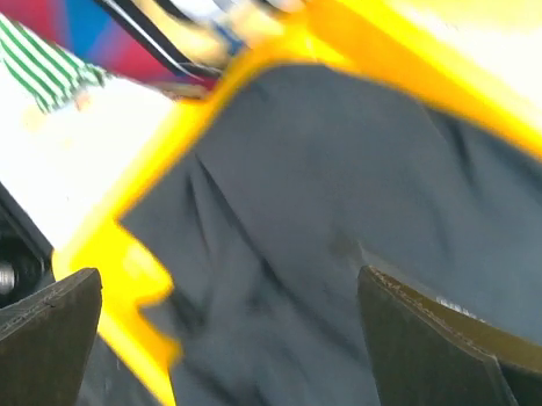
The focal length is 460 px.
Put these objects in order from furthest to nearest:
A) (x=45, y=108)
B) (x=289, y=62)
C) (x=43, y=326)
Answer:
1. (x=45, y=108)
2. (x=289, y=62)
3. (x=43, y=326)

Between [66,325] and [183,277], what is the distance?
6.52 inches

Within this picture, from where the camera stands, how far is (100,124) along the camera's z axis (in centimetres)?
35.3

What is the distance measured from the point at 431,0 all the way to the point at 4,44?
330mm

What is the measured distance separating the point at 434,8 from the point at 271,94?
125 millimetres

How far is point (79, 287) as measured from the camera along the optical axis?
12.3 centimetres

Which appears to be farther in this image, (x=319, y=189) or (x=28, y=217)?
(x=28, y=217)

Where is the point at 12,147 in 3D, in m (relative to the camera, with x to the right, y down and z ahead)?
(-0.219, -0.047, 0.369)

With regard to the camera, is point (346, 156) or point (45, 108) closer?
point (346, 156)

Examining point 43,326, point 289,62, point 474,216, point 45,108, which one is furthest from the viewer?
point 45,108

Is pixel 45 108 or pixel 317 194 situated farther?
pixel 45 108

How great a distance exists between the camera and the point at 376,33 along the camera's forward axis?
0.854 feet

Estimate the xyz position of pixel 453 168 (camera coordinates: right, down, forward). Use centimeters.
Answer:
(9.8, -1.8, 25.5)

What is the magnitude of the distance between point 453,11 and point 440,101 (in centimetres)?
7.5

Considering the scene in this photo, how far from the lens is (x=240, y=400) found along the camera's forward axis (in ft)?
0.777

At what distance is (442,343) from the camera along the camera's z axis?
0.302 ft

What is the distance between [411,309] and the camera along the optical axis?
10.9 centimetres

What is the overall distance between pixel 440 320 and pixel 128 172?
22.4 centimetres

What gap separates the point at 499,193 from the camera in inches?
9.64

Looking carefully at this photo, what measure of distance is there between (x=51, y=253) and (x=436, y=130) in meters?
0.291

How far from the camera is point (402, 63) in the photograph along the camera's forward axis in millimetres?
266

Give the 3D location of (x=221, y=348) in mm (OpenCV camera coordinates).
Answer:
(-27, 79, 243)

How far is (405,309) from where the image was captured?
11.2 centimetres
